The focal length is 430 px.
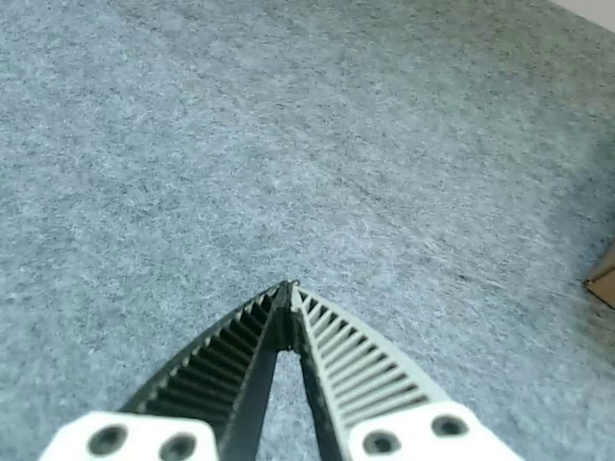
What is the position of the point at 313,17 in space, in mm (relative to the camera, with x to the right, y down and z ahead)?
(4, -153, 315)

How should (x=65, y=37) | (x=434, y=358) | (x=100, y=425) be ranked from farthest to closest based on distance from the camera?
1. (x=65, y=37)
2. (x=434, y=358)
3. (x=100, y=425)

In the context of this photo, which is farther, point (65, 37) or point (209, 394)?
point (65, 37)

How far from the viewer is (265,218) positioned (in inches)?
8.54

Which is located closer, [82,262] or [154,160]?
[82,262]

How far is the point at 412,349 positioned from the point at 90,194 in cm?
16.8

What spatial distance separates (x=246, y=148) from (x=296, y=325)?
0.147m

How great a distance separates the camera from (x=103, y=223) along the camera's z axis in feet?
0.668

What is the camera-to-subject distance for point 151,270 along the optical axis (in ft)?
0.637

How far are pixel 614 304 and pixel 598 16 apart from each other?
0.903 feet

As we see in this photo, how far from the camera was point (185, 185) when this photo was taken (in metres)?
0.221

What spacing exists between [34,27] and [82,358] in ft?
0.724

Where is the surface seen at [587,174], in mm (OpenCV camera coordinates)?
(169, -33, 263)

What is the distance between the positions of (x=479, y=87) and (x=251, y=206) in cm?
18.4

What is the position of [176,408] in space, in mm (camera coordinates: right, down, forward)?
(-26, 35, 86)

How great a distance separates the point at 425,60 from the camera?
30.4 centimetres

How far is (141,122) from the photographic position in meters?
0.240

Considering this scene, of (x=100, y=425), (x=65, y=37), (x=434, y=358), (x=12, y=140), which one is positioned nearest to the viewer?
(x=100, y=425)

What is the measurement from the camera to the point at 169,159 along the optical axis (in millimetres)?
229

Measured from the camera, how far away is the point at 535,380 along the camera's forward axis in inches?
7.48

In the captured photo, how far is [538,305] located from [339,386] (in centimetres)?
15.9

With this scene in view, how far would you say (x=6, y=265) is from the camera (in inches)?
7.35

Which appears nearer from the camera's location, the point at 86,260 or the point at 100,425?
the point at 100,425
